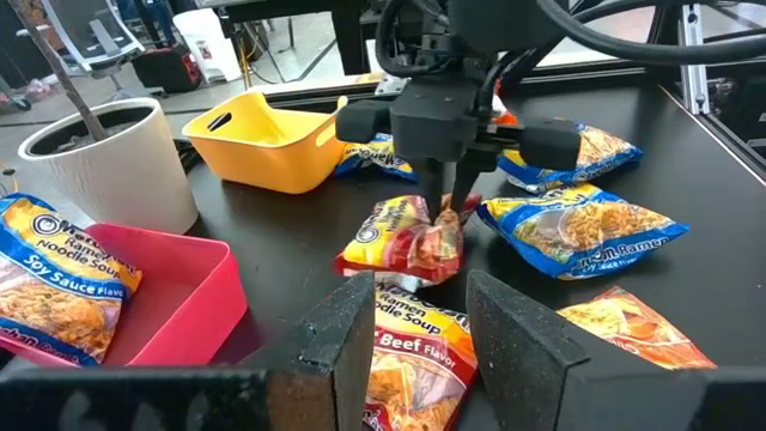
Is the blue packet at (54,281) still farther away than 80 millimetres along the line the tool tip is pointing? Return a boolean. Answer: true
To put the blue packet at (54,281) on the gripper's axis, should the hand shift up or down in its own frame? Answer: down
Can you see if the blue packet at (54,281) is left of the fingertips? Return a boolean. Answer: true
